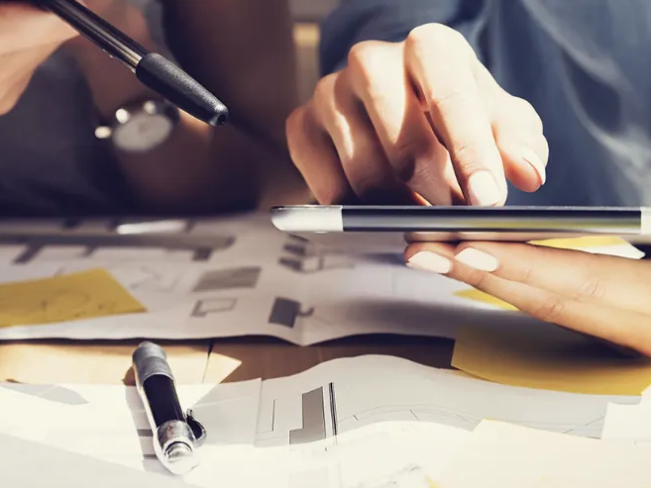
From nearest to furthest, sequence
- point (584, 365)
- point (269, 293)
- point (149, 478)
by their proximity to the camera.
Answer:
point (149, 478) → point (584, 365) → point (269, 293)

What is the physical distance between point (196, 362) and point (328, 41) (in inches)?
8.4

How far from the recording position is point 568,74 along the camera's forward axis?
0.66 m

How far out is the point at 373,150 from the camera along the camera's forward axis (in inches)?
23.3

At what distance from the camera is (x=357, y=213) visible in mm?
545

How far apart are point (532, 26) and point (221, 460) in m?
0.35

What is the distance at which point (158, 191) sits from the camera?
2.60 ft

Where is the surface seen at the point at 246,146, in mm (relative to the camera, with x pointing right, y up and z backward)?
(-52, 64, -683)

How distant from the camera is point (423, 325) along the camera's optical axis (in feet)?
2.00

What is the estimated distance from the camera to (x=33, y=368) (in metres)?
0.57

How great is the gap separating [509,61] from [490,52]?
0.5 inches

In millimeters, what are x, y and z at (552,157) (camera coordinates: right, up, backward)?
(137, 52, -628)

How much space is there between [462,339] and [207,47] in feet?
0.78

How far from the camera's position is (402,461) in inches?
18.8

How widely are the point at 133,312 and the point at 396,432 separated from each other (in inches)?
8.5

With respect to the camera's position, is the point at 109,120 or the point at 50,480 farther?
the point at 109,120

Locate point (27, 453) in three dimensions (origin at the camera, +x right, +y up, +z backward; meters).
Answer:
(-0.14, -0.10, -0.49)

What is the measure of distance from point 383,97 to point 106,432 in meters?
0.23

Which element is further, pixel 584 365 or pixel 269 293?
pixel 269 293

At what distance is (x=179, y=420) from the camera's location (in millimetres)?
486

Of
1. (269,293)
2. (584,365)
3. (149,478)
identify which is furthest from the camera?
(269,293)

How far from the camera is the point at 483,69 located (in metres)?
0.61

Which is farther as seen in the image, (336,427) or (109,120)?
(109,120)
